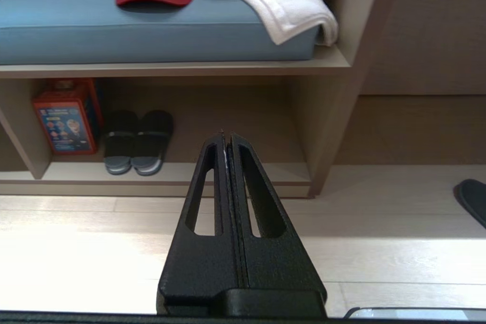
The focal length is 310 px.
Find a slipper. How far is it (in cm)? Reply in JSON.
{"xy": [157, 126], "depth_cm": 100.4}
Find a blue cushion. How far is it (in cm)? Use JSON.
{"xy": [59, 24], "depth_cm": 61.4}
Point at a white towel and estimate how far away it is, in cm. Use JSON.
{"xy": [287, 4], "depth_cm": 58.9}
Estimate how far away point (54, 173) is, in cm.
91.7
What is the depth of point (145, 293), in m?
0.736
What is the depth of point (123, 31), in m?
0.614
